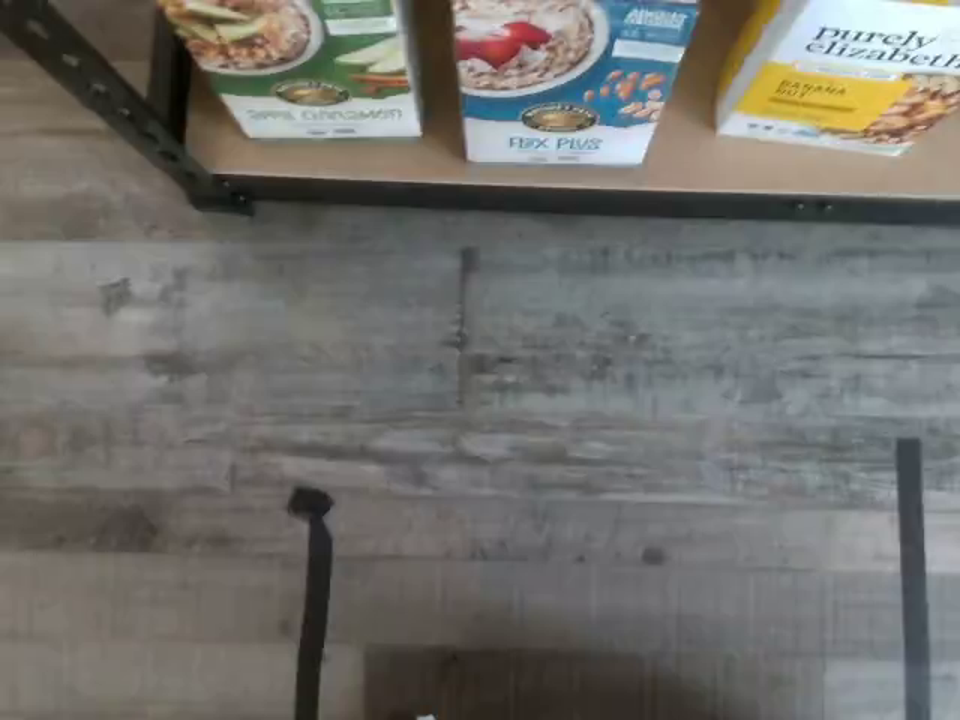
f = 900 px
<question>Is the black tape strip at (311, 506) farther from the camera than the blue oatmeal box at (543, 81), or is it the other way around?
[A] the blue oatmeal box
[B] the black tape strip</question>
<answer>[B] the black tape strip</answer>
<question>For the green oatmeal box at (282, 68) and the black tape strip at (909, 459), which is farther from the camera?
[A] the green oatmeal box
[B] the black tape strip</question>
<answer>[B] the black tape strip</answer>
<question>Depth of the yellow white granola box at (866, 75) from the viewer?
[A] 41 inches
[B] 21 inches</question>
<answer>[B] 21 inches</answer>
